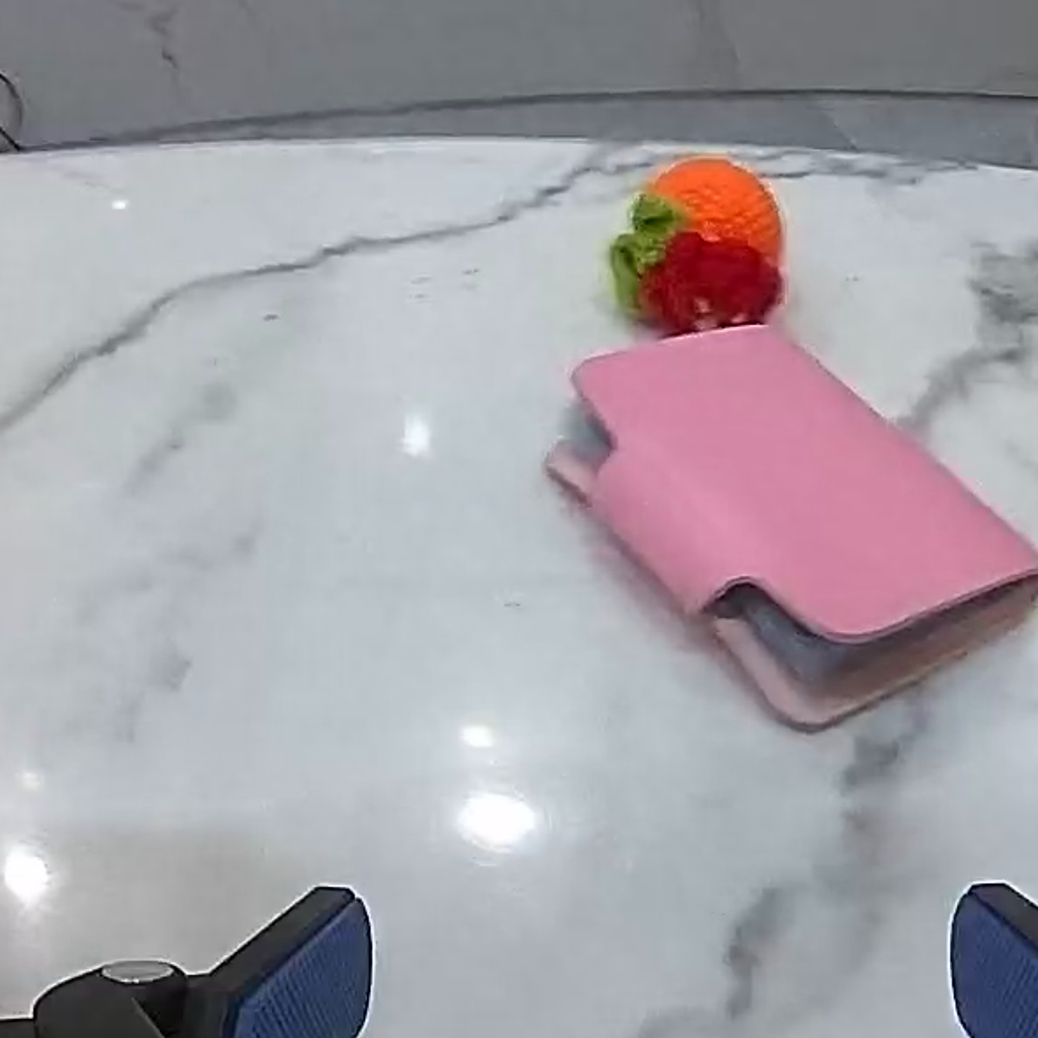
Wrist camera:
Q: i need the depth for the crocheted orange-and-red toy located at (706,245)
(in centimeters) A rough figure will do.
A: about 32cm
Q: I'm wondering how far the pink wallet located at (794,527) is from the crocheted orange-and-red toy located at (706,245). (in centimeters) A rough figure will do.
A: about 10cm
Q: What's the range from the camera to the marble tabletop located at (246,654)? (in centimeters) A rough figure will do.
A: about 25cm
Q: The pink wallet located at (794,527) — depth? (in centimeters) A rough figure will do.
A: about 26cm
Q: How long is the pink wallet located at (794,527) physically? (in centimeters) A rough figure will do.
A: about 10cm
